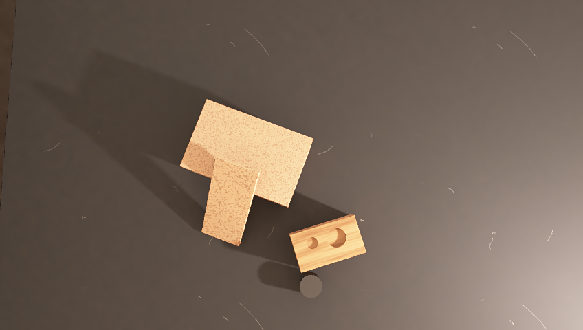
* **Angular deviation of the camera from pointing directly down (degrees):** 6°
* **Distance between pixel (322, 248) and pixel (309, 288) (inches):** 2 inches
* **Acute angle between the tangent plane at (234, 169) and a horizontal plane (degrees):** 46°
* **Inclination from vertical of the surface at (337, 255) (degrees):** 90°
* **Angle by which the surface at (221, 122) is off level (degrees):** 0°
